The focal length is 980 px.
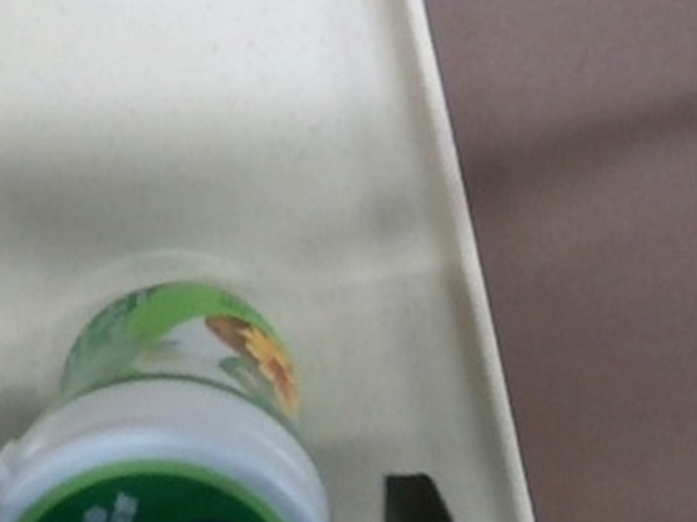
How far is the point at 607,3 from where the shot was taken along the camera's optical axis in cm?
21.2

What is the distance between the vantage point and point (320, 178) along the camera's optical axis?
0.21 m

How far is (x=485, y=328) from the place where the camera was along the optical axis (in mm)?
216

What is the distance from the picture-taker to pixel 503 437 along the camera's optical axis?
0.735 ft

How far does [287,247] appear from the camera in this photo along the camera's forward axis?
0.701 ft

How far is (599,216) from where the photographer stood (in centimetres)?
22.3

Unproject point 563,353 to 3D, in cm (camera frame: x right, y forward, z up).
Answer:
(4.7, 22.9, -2.0)

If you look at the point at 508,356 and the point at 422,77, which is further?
the point at 508,356

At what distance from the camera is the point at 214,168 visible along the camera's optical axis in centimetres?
20.8

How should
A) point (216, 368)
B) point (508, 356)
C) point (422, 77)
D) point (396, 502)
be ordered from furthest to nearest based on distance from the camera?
point (508, 356), point (422, 77), point (216, 368), point (396, 502)

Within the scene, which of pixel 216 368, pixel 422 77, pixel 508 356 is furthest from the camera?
pixel 508 356

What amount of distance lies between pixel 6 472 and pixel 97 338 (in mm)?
57

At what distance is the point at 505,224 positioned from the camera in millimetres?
220

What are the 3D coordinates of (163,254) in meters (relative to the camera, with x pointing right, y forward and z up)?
(-0.040, 0.211, 0.001)

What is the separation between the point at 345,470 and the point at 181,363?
3.21 inches

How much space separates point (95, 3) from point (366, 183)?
2.73 inches

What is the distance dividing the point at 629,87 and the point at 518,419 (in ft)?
0.25

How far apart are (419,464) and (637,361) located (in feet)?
0.18

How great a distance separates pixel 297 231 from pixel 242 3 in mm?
50

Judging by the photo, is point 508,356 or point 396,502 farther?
point 508,356

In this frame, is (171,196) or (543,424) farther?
(543,424)

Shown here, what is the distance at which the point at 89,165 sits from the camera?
20.5 cm

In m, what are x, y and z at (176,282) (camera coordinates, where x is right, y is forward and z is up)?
(-0.037, 0.209, -0.005)
